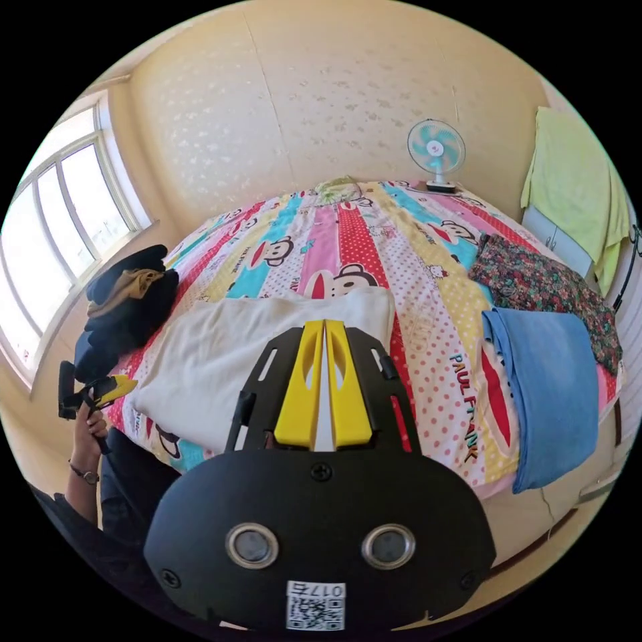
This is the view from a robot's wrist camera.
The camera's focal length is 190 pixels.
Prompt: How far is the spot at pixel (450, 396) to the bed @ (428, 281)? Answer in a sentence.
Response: Going straight from the spot at pixel (450, 396) to the bed @ (428, 281) covers 278 mm.

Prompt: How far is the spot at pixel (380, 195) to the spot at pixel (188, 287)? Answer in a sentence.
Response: Going straight from the spot at pixel (380, 195) to the spot at pixel (188, 287) covers 1143 mm.

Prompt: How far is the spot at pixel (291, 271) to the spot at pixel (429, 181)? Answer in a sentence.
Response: Going straight from the spot at pixel (291, 271) to the spot at pixel (429, 181) covers 1322 mm.

